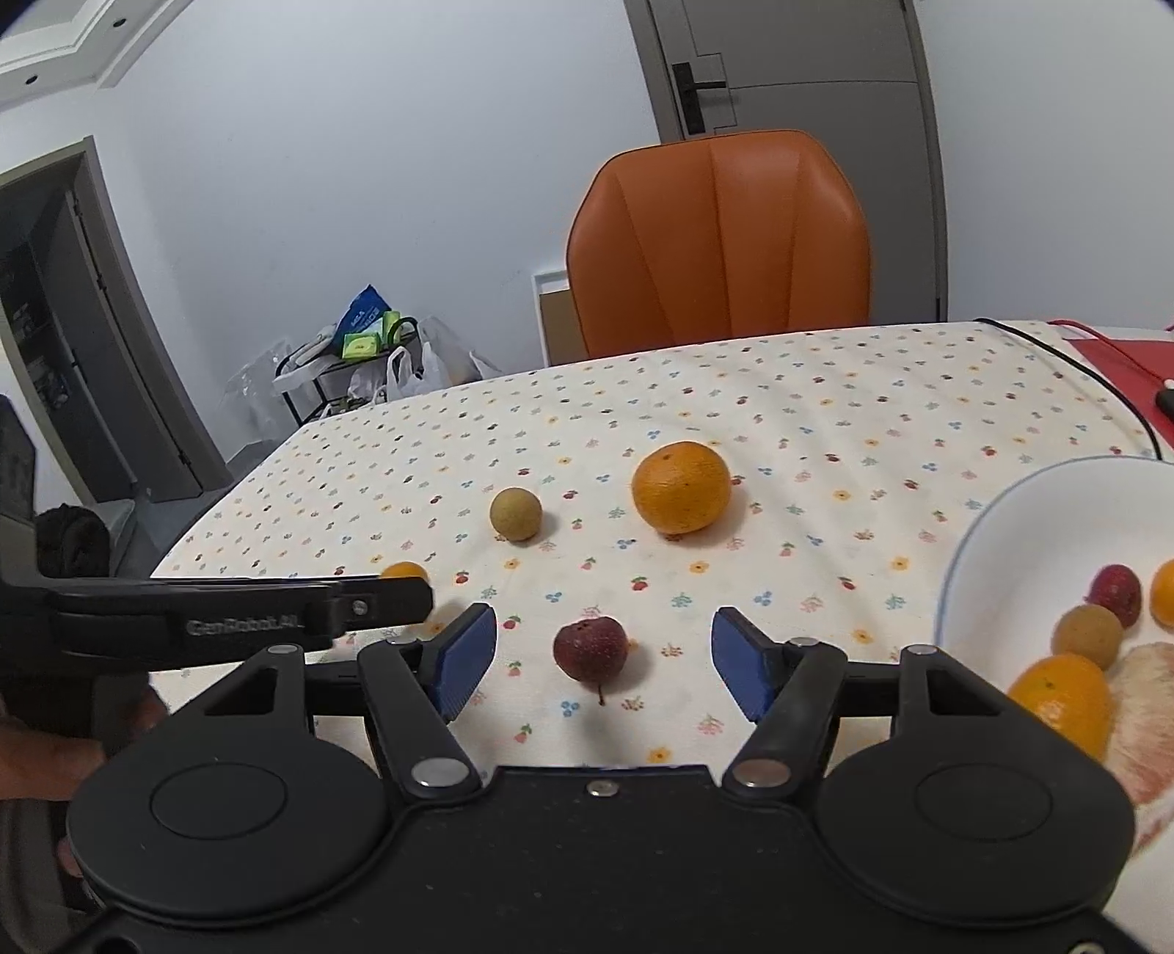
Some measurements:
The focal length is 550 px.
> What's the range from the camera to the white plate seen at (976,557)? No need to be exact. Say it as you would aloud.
six inches
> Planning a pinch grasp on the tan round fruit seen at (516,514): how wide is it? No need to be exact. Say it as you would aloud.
one inch
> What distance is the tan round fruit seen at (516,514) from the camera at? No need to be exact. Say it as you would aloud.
eleven inches
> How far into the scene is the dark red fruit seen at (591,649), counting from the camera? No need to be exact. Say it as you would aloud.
seven inches
